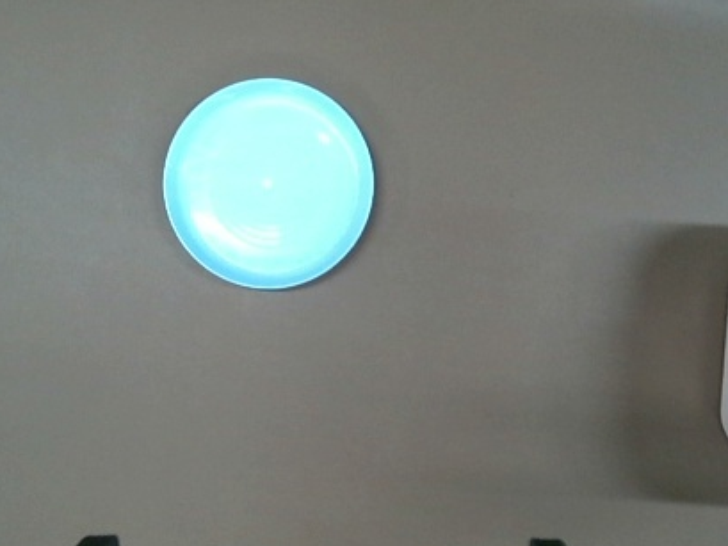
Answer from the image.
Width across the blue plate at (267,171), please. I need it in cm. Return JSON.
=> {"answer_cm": 18.6}
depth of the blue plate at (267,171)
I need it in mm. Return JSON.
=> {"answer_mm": 621}
